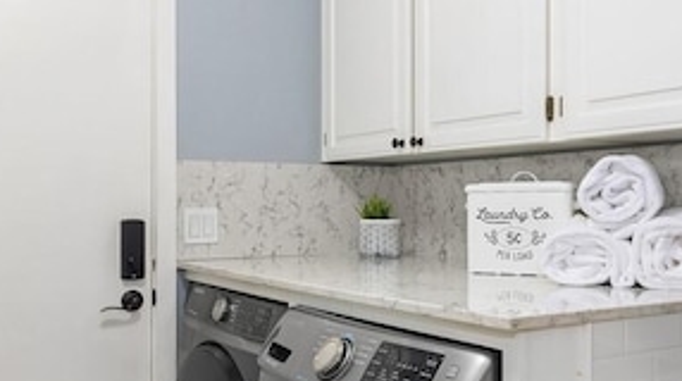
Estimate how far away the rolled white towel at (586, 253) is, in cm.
173.6
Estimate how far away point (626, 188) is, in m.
1.769
